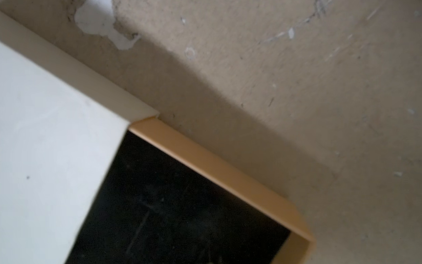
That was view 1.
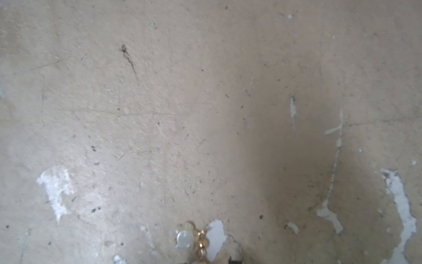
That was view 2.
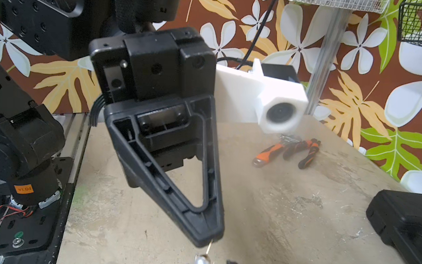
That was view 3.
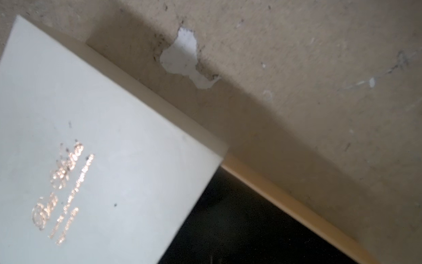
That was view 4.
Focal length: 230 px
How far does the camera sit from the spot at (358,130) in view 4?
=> approximately 4.1 inches
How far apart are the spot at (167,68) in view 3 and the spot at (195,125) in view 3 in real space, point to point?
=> approximately 1.4 inches
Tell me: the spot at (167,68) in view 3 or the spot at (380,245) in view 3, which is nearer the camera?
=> the spot at (167,68) in view 3
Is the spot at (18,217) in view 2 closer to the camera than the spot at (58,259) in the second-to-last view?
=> yep
